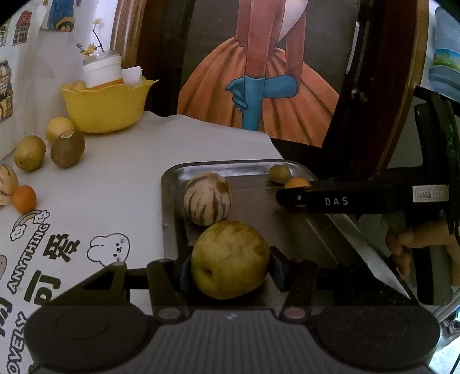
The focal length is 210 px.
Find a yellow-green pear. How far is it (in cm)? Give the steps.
Location: (230, 260)
Opposite edges: (191, 253), (267, 267)
Apparent size = sqrt((267 - 191)^2 + (267 - 253)^2) = 77 px
Physical size: about 4.6 cm
Distance from the camera = focal length * physical size / apparent size = 210 * 4.6 / 77 = 12.5 cm
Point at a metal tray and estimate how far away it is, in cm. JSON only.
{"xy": [172, 184], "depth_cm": 24.5}
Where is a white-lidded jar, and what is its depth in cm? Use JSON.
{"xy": [102, 70], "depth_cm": 28.4}
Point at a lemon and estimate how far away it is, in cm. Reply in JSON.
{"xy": [59, 128], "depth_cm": 26.4}
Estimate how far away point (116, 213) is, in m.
0.196
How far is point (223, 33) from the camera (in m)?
0.544
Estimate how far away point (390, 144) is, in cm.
58.6
